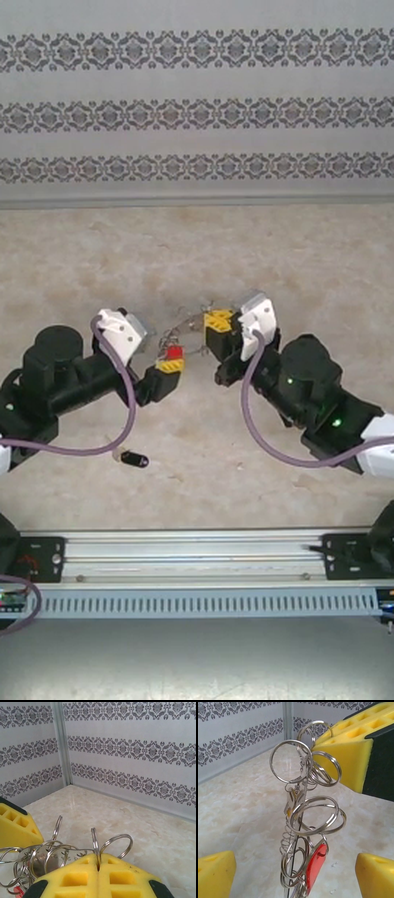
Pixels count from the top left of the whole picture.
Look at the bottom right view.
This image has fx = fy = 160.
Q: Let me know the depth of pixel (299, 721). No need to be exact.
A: 789 mm
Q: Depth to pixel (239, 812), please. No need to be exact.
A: 436 mm
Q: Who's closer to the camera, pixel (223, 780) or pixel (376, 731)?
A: pixel (376, 731)
